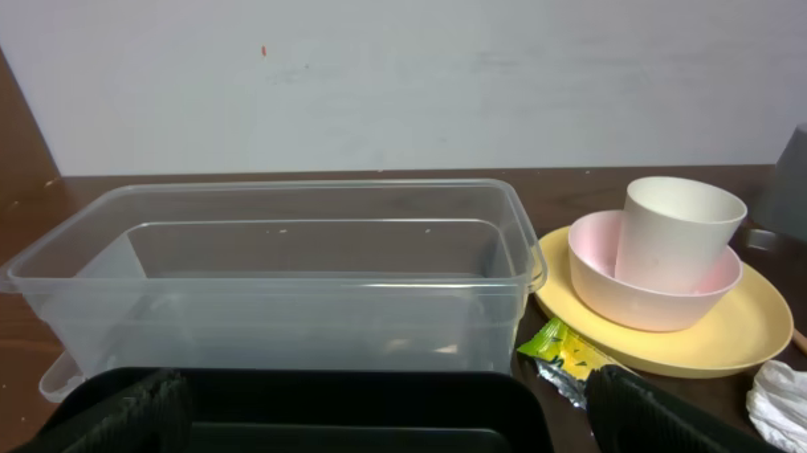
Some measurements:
Turning the image 90 degrees clockwise, in which half would the pink bowl at (640,309) land, bottom or top? bottom
In the camera's view, shifting the gripper which way, right or left, would narrow the sideways gap to the white cup? right
Suppose a camera move to centre the white cup is too large. Which side of centre will the white cup end up on, left or right? left
